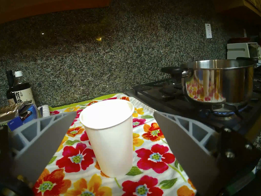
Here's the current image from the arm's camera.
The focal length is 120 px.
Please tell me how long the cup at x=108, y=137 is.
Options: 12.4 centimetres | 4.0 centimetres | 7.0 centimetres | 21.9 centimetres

12.4 centimetres

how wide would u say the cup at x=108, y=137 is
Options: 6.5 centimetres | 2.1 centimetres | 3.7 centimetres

6.5 centimetres

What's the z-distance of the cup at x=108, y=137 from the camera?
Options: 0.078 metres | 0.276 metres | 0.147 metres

0.147 metres

